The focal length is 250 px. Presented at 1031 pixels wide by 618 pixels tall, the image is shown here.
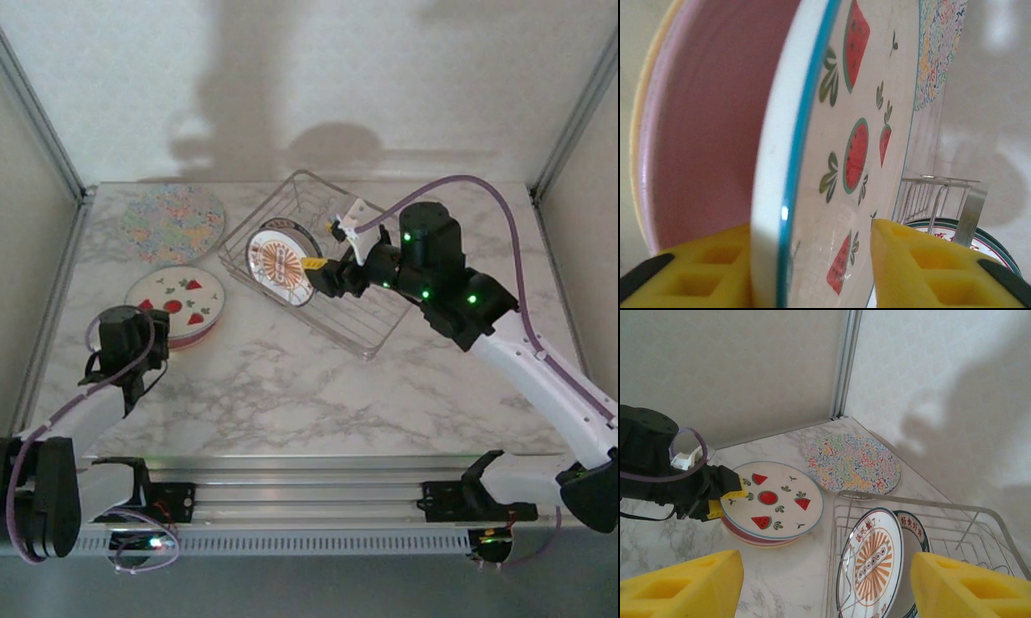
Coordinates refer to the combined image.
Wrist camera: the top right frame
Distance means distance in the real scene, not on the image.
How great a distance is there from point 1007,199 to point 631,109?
634 mm

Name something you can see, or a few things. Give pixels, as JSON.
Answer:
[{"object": "plain plate", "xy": [703, 128]}, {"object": "fruit plate", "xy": [858, 144]}]

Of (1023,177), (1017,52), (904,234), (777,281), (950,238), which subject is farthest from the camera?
(1023,177)

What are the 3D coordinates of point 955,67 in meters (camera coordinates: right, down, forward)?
(0.238, -0.154, 0.451)

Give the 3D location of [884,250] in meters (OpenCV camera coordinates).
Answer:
(0.018, 0.029, 0.075)

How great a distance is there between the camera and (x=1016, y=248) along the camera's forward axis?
1.861ft

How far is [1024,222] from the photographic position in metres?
0.523

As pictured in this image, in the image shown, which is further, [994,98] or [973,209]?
[994,98]

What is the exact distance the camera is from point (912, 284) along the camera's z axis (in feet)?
0.178

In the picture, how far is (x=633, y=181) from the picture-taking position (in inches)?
3.81

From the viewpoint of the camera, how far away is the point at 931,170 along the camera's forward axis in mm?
574

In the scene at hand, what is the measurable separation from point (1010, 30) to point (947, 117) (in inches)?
6.89

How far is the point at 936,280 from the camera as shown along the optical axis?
0.187 ft

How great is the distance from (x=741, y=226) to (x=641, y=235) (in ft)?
0.186

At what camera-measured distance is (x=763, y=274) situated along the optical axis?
5.7cm

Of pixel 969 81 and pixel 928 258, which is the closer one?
pixel 928 258

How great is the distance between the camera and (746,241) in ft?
0.236

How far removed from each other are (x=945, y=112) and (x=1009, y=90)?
0.367ft
